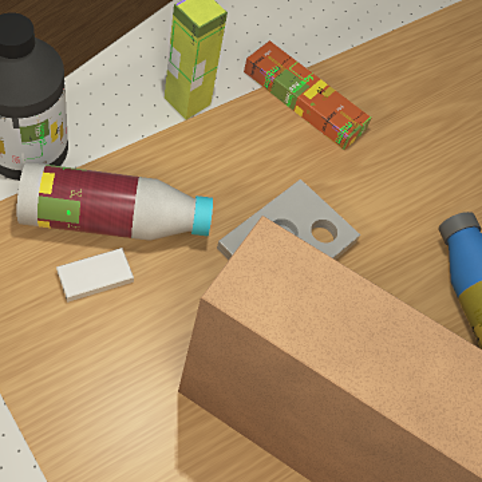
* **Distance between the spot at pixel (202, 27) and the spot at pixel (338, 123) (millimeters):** 154 mm
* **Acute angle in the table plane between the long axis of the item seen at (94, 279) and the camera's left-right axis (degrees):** 23 deg
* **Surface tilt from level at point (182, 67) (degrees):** 90 deg
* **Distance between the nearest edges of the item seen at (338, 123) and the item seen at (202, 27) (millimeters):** 49 mm
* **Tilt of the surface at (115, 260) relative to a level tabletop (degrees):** 0 deg
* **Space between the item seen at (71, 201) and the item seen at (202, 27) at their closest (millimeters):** 86 mm
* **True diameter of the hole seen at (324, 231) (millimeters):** 22 mm
